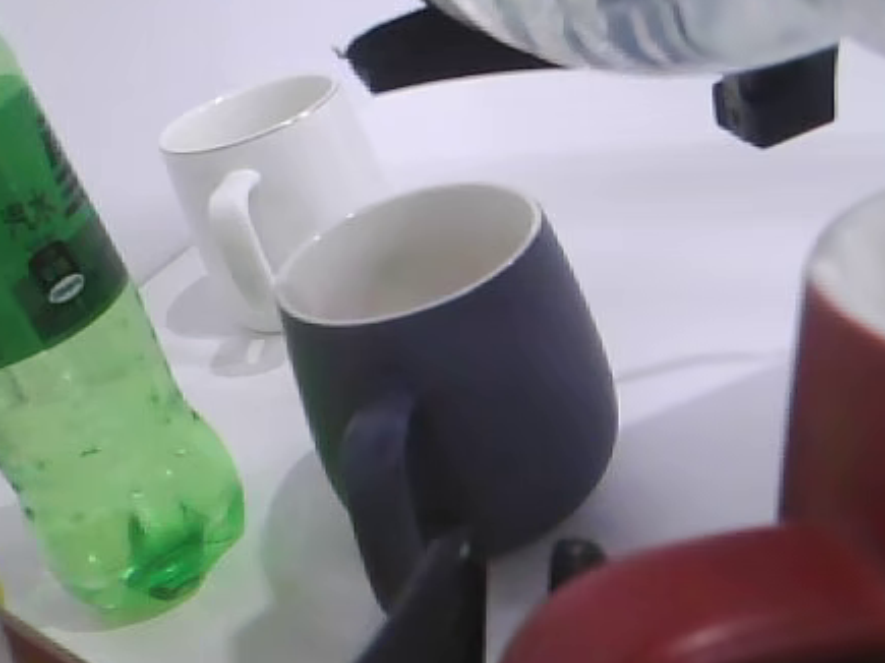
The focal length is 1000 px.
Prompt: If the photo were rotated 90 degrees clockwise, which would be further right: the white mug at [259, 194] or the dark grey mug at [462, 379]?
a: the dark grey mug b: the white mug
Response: b

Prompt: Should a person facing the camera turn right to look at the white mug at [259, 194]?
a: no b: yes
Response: b

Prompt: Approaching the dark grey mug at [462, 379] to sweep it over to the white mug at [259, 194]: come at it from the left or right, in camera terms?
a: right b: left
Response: a

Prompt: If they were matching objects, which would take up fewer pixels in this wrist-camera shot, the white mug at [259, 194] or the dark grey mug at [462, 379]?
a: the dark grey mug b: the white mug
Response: b

